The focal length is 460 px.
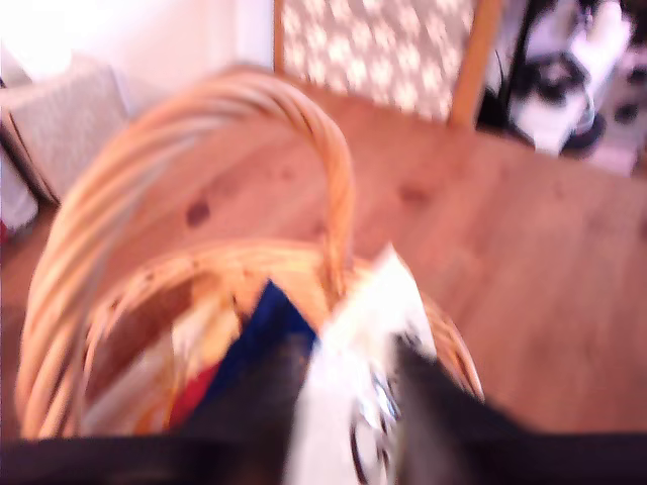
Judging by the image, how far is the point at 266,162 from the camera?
518mm

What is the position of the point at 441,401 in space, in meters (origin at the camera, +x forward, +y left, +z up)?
(0.092, -0.022, -0.031)

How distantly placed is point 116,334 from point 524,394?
0.273 m

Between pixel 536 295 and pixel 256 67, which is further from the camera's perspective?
pixel 256 67

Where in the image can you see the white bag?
(370, 314)

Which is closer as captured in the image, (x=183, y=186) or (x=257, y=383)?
(x=257, y=383)

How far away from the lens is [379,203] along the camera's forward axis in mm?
466

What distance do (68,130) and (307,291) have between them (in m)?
0.340

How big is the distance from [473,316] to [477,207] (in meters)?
0.133

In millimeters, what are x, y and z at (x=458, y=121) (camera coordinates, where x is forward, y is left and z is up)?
(561, -157, 155)

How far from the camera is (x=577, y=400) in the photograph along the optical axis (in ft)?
1.067

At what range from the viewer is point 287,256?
0.303 meters

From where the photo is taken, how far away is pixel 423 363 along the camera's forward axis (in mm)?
109

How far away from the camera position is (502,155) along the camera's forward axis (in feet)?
1.683

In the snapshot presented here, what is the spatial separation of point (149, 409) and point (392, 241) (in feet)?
0.838

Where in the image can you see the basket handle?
(202,132)

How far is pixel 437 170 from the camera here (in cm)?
50.0

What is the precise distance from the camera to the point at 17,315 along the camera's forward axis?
387 mm

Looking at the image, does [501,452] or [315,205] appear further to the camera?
[315,205]
